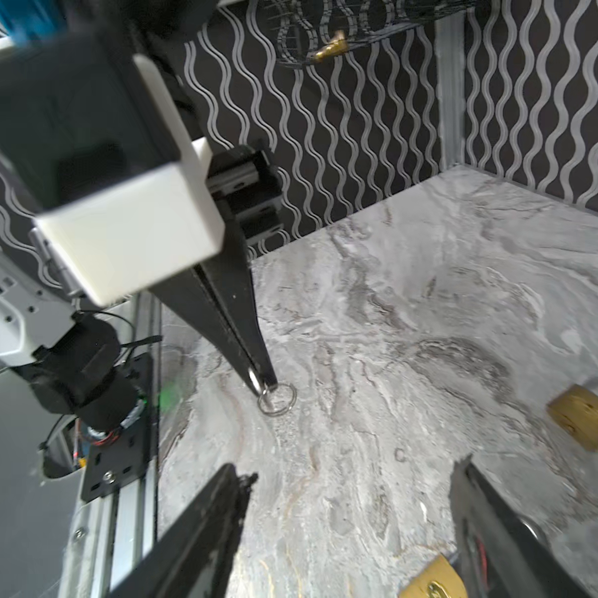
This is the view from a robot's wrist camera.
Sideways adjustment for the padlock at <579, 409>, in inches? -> right by 8.8
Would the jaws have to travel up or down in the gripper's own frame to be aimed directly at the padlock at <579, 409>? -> down
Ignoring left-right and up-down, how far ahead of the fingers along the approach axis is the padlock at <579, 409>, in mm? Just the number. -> 167
